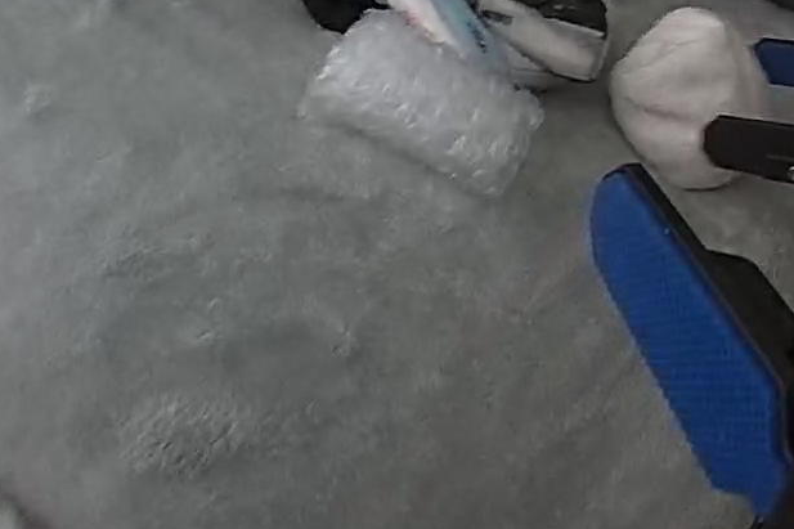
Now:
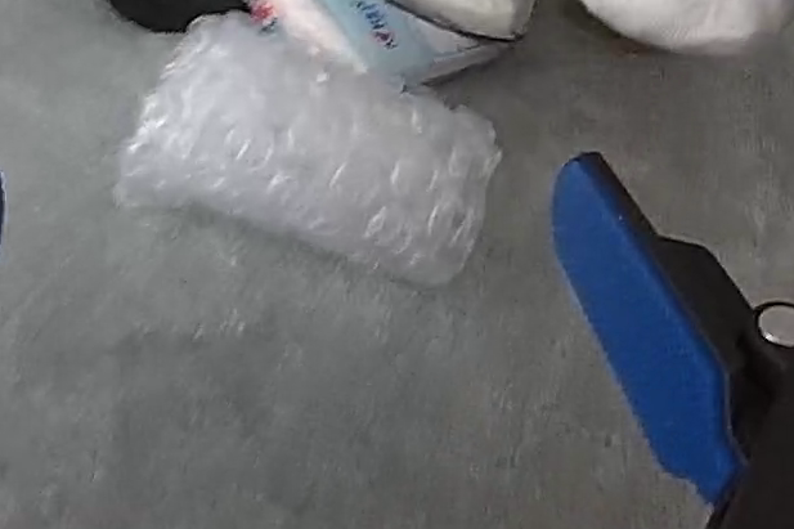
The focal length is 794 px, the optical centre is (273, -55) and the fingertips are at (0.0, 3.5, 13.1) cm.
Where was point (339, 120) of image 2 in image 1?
[446, 78]
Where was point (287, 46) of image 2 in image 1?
[421, 34]
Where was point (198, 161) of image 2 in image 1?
[358, 89]
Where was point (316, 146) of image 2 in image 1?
[430, 90]
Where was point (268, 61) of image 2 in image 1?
[408, 38]
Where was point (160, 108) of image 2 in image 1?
[340, 54]
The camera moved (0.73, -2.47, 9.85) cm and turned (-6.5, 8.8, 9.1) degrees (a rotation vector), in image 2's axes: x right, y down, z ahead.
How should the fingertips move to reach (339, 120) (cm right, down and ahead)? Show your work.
Same point in image 1: (446, 78)
Lens distortion: small
Corrected for the turn = (446, 78) rotated by (6.5, -8.8, -9.1) degrees = (332, -33)
Disparity in y = -33 − 120 = -153 px
Pixels from centre = -33 − (-55) = 22 px
Depth = (focal length × move down − pixels from centre × move ahead) / disparity = (794 × (-2.47) − 22 × 9.85) / (-153) = (-1961.18 − 216.7) / (-153) = -2177.88 / (-153) = 14.2 cm
Right of the camera = (x − centre x) × depth / focal length = (339 − 273) × 14.2 / 794 = 1.2 cm
Down from the camera = (y − centre y) × depth / focal length = (120 − (-55)) × 14.2 / 794 = 3.1 cm
From the fingertips = (right, down, depth) − fingertips = (1.2, 3.1, 14.2) − (0.0, 3.5, 13.1) = (1.2, -0.4, 1.1) cm
Between the fingers? maybe
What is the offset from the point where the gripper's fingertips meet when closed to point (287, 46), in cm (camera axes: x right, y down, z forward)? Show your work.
Same point in image 1: (421, 34)
Lens distortion: small
Corrected for the turn = (421, 34) rotated by (6.5, -8.8, -9.1) degrees = (302, -71)
Disparity in y = -71 − 46 = -117 px
Pixels from centre = -71 − (-55) = -16 px
Depth = (focal length × move down − pixels from centre × move ahead) / disparity = (794 × (-2.47) − (-16) × 9.85) / (-117) = (-1961.18 − (-157.6)) / (-117) = -1803.58 / (-117) = 15.4 cm
Right of the camera = (x − centre x) × depth / focal length = (287 − 273) × 15.4 / 794 = 0.3 cm
Down from the camera = (y − centre y) × depth / focal length = (46 − (-55)) × 15.4 / 794 = 2.0 cm
From the fingertips = (right, down, depth) − fingertips = (0.3, 2.0, 15.4) − (0.0, 3.5, 13.1) = (0.3, -1.5, 2.3) cm
Between the fingers? no
